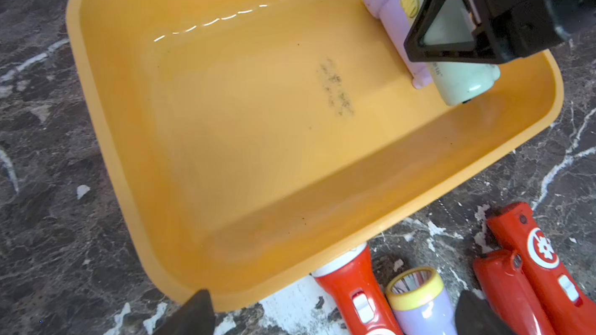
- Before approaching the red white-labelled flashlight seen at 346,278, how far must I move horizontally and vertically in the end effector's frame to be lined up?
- right 0.008m, down 0.083m
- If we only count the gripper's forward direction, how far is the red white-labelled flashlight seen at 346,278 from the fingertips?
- 0.076m
